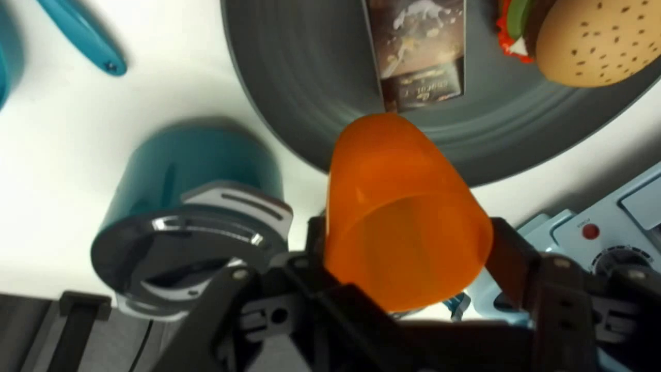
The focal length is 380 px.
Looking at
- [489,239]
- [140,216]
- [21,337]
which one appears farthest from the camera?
[21,337]

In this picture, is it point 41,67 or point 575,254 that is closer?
point 41,67

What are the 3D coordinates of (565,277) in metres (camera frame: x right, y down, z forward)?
(0.069, 0.027, 0.111)

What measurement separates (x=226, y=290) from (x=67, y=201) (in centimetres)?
25.6

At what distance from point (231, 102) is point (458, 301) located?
22.3 centimetres

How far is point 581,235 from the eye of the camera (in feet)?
1.049

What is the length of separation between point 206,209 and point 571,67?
0.179 metres

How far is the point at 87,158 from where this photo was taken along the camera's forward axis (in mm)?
264

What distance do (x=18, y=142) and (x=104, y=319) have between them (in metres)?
0.216

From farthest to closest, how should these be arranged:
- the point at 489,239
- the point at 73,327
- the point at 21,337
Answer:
the point at 21,337
the point at 73,327
the point at 489,239

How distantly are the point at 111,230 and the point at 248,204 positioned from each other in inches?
2.75

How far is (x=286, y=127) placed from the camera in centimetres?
22.5

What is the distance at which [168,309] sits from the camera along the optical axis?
246 mm

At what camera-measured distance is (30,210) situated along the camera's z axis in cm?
29.6

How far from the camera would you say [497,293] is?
0.381 m

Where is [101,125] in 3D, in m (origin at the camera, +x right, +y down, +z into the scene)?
(-0.149, -0.039, 0.246)

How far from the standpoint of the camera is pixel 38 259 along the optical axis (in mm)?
341

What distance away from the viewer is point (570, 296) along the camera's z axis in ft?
0.315

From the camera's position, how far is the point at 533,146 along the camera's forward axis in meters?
0.253

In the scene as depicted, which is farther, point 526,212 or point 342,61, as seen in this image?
point 526,212

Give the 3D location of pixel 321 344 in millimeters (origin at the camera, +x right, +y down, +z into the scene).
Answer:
(-3, 43, 102)

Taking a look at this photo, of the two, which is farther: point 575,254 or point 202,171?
point 575,254

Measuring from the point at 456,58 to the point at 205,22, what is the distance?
138 mm
